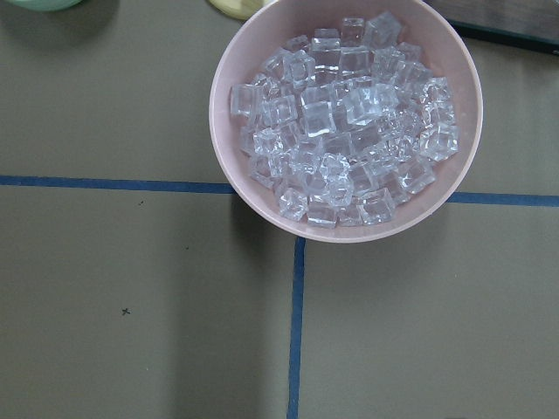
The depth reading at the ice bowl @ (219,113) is 31.9 centimetres.
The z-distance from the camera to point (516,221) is 38.1 centimetres.
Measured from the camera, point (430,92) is 33.0 centimetres away.
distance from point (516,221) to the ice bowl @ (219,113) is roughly 29.1 centimetres
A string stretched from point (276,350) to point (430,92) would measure 26.7 centimetres.
